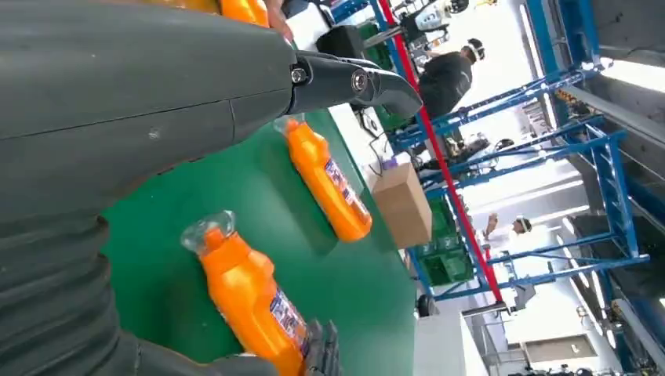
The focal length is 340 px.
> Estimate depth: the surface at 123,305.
291 millimeters
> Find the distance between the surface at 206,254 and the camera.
342 millimeters
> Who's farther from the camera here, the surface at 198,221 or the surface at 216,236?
the surface at 198,221
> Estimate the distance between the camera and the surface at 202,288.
373 millimeters
